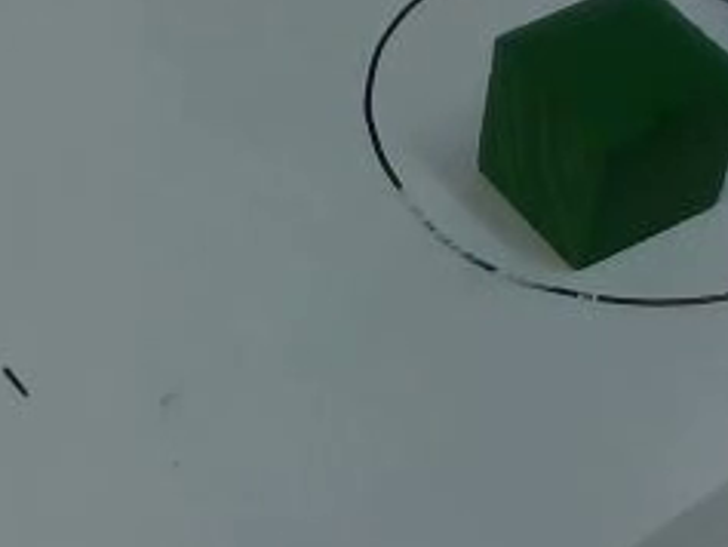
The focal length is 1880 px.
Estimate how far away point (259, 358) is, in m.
0.50
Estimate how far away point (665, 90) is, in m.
0.49
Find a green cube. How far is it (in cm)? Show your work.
Pixel: (612, 99)
Endpoints: (563, 11), (662, 229)
Apparent span = √((662 − 563)² + (229 − 11)²) = 239 px
Actual span ≈ 6.6 cm
Distance from the camera = focal length × actual span / apparent span = 1880 × 6.6 / 239 = 51.9 cm
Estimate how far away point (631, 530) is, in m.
0.46
